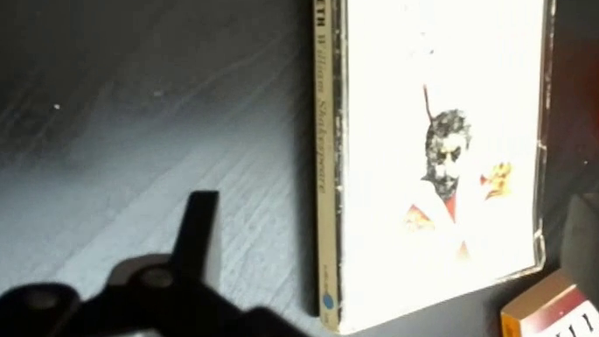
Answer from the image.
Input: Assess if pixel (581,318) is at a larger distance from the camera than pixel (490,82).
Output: yes
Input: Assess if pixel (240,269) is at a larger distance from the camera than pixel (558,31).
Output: no
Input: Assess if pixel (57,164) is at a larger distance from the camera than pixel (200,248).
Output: yes
